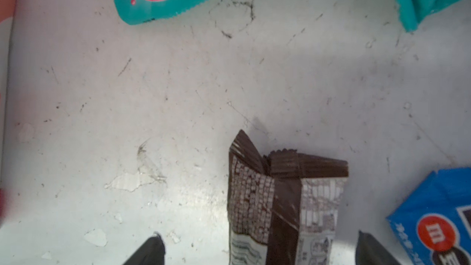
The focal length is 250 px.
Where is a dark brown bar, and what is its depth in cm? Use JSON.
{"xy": [286, 197], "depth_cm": 10.7}
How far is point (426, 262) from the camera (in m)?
0.103
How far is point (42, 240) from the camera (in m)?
0.173
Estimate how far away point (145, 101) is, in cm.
14.9
